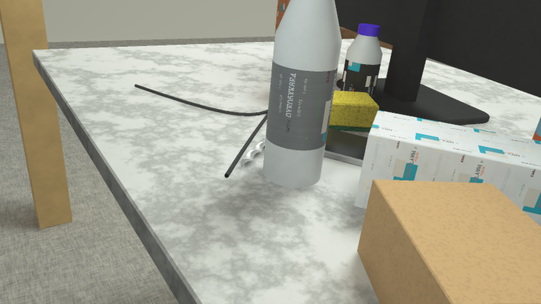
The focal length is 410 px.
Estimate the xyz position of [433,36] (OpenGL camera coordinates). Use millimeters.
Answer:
(246, 175, -626)

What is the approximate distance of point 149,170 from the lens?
0.409 m

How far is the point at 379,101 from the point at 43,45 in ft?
3.576

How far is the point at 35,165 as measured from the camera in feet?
4.588

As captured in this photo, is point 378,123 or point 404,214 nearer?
point 404,214

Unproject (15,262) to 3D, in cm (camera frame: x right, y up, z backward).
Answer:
(-82.0, -35.5, -134.1)

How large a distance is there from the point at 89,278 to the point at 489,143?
1280mm

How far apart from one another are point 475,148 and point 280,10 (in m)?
1.430

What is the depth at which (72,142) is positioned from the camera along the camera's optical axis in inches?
84.88

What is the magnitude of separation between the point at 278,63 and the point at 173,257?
0.184 meters

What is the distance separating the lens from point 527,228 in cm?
25.2

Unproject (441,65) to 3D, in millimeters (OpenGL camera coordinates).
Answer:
(412, 208, -999)

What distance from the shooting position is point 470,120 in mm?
615

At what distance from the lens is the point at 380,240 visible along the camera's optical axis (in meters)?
0.275

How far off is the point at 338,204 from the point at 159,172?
0.175 metres

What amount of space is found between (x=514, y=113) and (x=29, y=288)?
134.5 cm

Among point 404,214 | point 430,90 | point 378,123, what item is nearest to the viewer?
point 404,214

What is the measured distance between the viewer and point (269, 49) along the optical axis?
3.261 ft

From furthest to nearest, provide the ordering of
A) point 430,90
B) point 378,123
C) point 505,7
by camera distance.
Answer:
1. point 430,90
2. point 505,7
3. point 378,123

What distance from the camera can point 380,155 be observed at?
1.159 ft

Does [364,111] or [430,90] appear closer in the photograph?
[364,111]

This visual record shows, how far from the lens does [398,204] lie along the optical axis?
264mm
